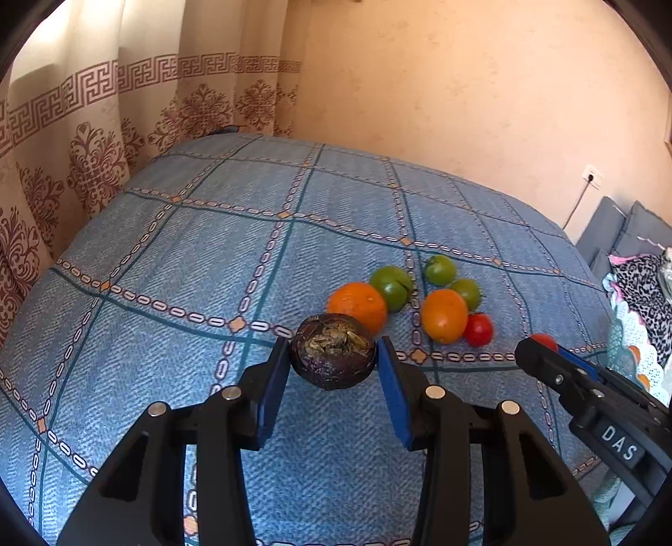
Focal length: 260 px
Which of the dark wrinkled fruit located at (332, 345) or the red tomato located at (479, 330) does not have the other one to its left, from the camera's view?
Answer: The dark wrinkled fruit
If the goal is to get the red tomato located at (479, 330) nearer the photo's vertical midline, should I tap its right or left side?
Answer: Right
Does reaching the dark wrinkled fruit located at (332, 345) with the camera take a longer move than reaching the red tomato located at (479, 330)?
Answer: No
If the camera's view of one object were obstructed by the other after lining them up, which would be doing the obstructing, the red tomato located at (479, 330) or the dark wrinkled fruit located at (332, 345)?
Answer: The dark wrinkled fruit
